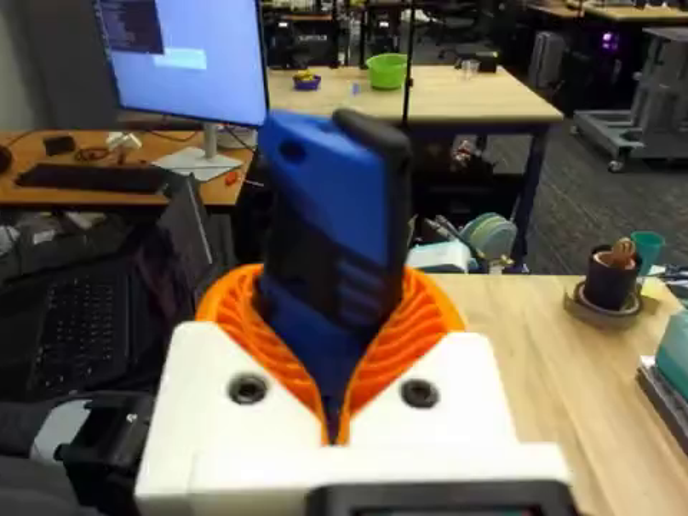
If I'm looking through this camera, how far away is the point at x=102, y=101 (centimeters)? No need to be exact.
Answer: 277 cm.
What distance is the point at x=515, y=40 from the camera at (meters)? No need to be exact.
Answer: 5.37 m.
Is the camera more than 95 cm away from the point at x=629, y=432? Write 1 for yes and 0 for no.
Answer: 0
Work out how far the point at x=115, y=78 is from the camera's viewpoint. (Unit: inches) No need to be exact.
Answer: 66 in.
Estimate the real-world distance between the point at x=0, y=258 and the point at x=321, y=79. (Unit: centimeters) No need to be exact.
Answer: 172 cm.
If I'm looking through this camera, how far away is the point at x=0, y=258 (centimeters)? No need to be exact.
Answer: 223 cm.
